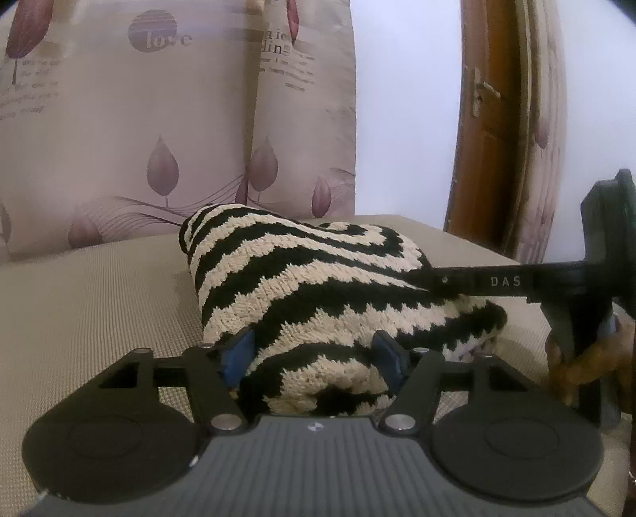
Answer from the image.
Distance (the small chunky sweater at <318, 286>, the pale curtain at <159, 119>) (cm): 37.9
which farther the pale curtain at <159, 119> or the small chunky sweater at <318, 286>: pale curtain
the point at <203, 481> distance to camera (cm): 4.1
